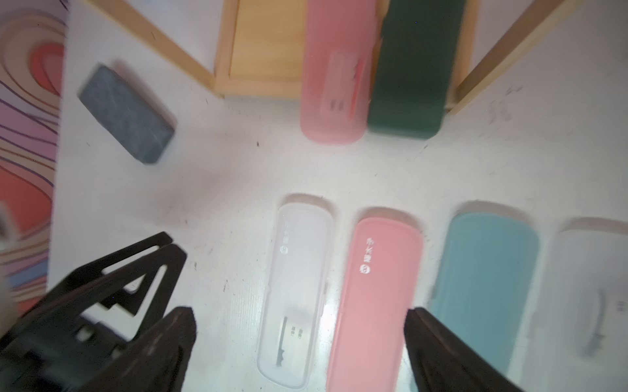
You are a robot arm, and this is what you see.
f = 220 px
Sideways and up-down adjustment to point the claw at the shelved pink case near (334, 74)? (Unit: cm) right: 3.2, up: 9.1
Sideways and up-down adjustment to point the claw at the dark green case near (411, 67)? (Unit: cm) right: 10.4, up: 9.6
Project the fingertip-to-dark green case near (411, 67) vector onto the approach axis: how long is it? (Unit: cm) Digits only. 18.2
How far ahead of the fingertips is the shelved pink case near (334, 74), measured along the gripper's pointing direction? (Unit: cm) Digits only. 20.9
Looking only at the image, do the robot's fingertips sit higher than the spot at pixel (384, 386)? yes
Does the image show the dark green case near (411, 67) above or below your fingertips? above
